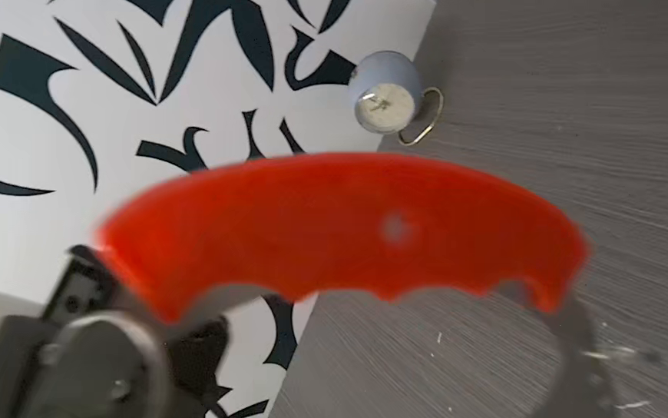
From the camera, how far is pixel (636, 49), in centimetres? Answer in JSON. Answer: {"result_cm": 46.1}
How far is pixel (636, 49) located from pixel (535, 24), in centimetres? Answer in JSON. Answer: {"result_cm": 12.8}
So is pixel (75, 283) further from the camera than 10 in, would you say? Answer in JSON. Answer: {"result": false}
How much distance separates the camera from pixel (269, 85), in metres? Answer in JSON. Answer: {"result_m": 0.715}
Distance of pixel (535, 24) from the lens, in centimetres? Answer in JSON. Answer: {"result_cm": 56.8}
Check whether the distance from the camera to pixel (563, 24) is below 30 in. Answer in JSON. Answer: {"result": true}
